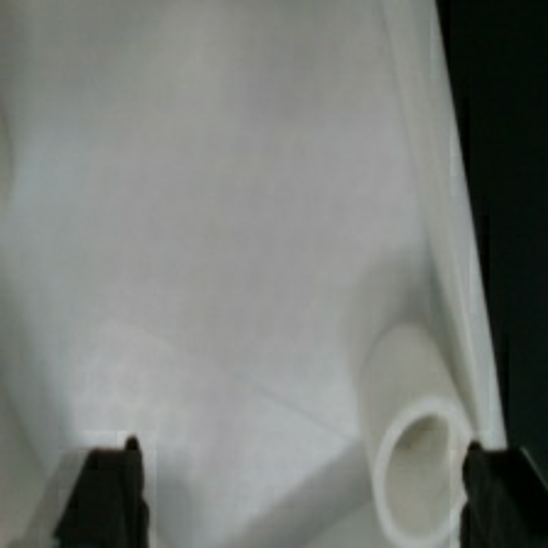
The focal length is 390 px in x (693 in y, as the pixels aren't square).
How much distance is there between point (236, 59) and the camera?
0.128m

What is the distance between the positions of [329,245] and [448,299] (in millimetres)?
48

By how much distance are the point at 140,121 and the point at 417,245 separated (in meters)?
0.101

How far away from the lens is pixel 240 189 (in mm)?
136

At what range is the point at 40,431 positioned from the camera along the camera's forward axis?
0.149 m

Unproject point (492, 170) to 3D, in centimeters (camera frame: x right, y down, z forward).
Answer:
(7.8, -2.0, 14.1)

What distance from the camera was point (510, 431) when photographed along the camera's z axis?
164 mm

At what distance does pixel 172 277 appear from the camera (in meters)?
0.141

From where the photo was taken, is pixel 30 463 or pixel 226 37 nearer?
pixel 226 37

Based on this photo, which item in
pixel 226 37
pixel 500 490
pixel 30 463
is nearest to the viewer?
pixel 500 490

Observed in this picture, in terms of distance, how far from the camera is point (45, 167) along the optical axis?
0.428 ft

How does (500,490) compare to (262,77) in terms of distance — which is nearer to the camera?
(500,490)

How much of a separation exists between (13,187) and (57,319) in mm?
29

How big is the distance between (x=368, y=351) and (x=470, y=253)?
4.3cm

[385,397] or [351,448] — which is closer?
[385,397]

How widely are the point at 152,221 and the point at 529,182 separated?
137 millimetres

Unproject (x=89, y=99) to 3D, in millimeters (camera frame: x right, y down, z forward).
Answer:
(-62, -31, 127)

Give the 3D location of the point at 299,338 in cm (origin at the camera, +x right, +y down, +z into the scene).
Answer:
(0.8, 1.5, 14.8)

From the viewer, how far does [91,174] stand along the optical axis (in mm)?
132

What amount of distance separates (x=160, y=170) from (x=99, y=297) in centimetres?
3.6

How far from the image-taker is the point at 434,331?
15.0cm

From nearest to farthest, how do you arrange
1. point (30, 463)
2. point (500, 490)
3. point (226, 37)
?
1. point (500, 490)
2. point (226, 37)
3. point (30, 463)

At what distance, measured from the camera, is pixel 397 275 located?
0.476ft
